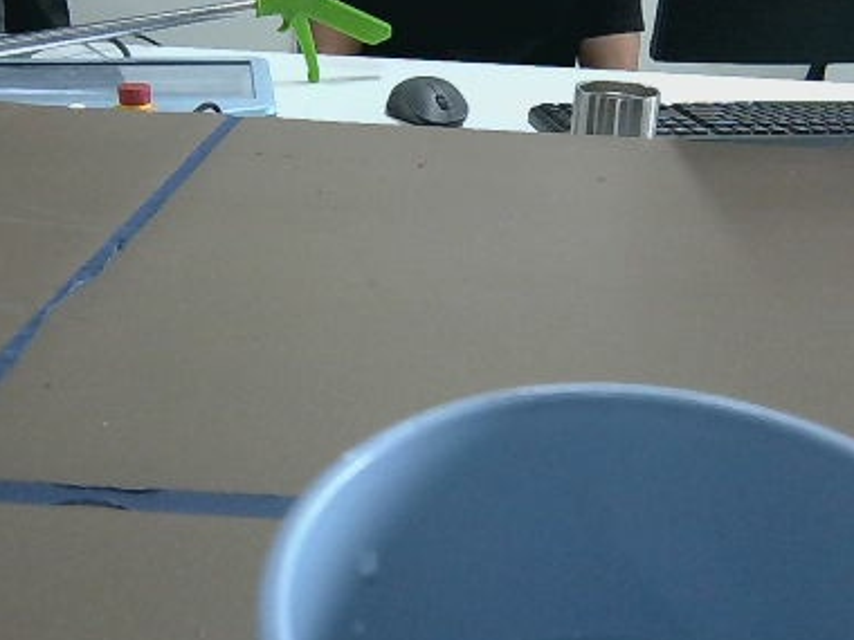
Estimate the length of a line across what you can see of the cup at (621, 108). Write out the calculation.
True size: about 5.5 cm
Edge pixels: (574, 106), (657, 110)
Size in pixels = sqrt((657 - 574)^2 + (110 - 106)^2) = 83 px
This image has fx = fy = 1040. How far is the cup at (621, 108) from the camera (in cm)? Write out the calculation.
Depth = focal length * true size / size in pixels = 1040 * 5.5 / 83 = 68.9 cm
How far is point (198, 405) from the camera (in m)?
0.336
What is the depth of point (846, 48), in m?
0.750
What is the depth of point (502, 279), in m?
0.445
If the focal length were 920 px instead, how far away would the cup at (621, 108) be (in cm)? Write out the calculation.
Depth = focal length * true size / size in pixels = 920 * 5.5 / 83 = 61.0 cm
